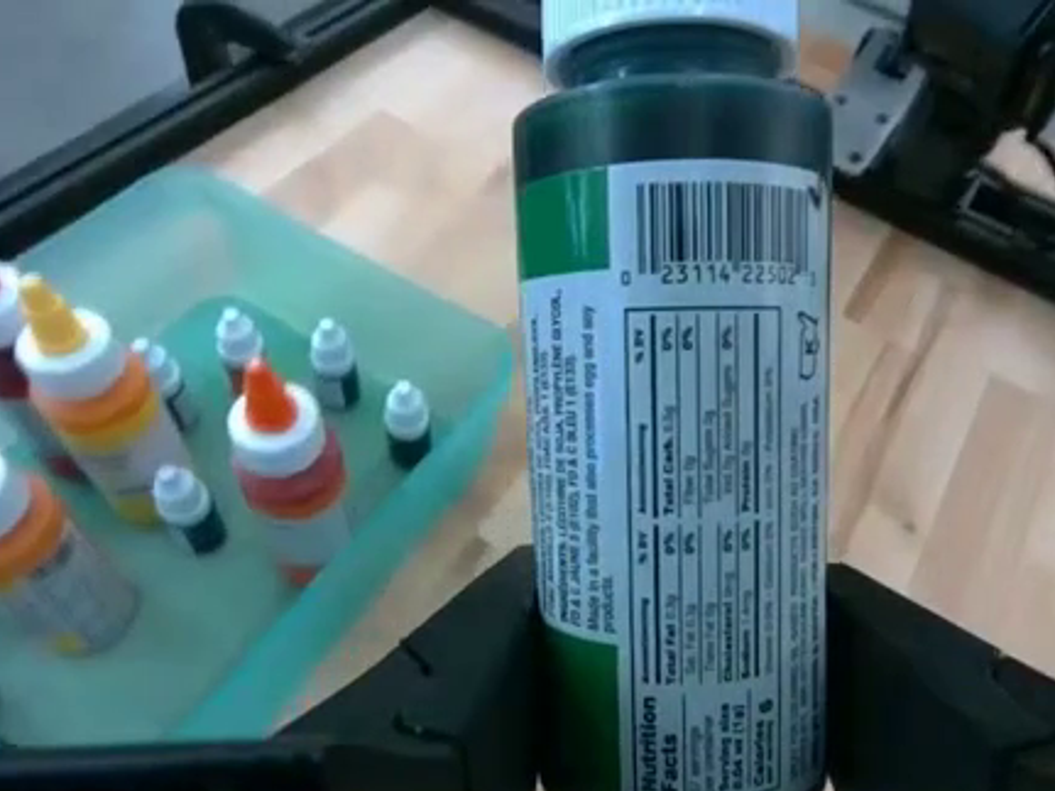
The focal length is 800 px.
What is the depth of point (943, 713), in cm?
7.1
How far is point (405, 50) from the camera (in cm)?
53.0
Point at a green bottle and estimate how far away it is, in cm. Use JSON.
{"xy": [671, 155], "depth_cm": 7.4}
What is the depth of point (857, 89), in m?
0.463
